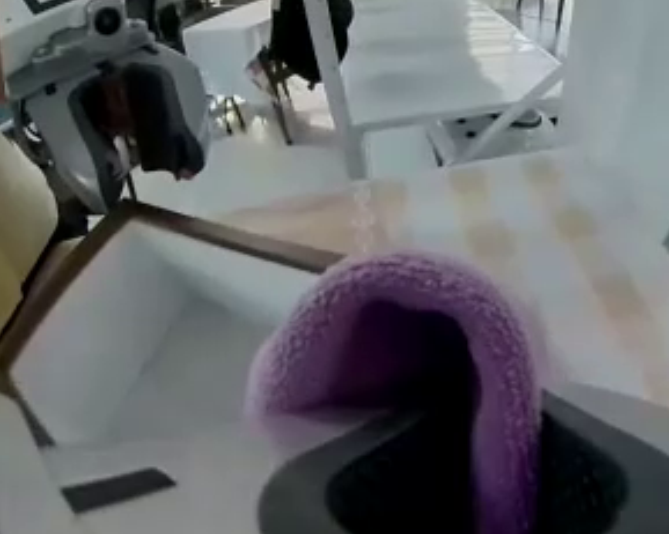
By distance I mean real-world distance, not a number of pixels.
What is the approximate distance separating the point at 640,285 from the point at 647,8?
1.322 ft

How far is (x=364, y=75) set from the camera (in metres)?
0.85

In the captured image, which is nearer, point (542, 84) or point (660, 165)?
point (660, 165)

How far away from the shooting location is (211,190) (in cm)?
186.4

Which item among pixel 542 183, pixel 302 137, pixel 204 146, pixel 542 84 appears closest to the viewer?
pixel 204 146

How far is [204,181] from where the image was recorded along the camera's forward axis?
6.362 feet

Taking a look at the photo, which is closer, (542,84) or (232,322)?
(232,322)

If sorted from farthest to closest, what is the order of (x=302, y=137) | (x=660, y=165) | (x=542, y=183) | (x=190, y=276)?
(x=302, y=137) → (x=660, y=165) → (x=190, y=276) → (x=542, y=183)

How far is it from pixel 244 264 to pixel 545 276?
9.01 inches

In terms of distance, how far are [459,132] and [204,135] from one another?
0.87m

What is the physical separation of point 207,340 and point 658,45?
2.010 ft

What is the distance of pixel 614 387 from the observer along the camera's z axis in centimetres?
14.9

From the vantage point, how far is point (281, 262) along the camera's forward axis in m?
0.16

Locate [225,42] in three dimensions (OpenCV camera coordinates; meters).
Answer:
(-0.564, -0.962, 1.493)

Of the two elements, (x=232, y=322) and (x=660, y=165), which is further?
(x=660, y=165)

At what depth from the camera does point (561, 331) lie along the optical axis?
0.594 feet

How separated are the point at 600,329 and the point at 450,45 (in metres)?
1.02

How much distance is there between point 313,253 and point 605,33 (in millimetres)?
549

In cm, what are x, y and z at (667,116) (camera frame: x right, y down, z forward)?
(50.5, -23.3, 34.3)

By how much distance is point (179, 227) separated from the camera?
189 mm

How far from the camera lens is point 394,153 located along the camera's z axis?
4.252 feet

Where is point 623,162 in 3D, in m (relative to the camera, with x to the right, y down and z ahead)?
(0.477, -0.171, 0.434)

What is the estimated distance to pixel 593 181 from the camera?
240 millimetres
